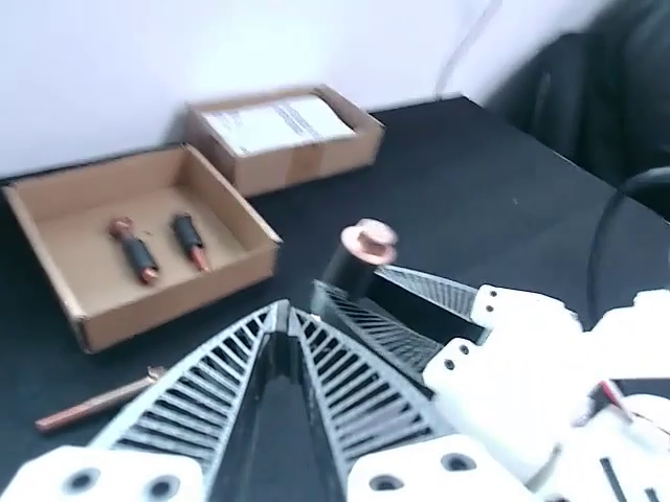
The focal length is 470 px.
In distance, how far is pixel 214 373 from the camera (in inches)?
3.86

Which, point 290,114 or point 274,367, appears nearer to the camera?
point 274,367

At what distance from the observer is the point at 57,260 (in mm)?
341

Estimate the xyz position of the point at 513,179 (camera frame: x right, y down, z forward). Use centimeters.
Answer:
(23.8, -8.2, 60.5)

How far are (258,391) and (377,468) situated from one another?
0.141ft

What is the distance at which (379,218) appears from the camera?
485 millimetres

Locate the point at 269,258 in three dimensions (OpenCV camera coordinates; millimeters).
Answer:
(-44, 12, 372)

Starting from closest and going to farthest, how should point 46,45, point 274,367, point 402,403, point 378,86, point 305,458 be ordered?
1. point 402,403
2. point 274,367
3. point 305,458
4. point 46,45
5. point 378,86

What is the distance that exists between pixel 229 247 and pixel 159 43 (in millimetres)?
211

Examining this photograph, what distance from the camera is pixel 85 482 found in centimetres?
7.0

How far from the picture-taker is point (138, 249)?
0.354 metres

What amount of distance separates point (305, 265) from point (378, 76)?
1.230 ft

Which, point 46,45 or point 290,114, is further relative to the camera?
point 290,114

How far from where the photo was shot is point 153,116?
0.487 metres

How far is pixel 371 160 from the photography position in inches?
21.93

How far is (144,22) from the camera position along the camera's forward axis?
42.2 cm

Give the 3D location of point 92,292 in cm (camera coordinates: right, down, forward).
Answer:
(-16.1, 3.3, 33.1)

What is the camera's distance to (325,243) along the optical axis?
0.437 m

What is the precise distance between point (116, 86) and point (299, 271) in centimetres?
24.6

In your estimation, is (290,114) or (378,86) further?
(378,86)

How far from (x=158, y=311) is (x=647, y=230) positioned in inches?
22.52

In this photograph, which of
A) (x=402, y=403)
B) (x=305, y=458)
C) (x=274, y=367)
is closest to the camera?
(x=402, y=403)

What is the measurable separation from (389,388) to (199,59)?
0.464 metres
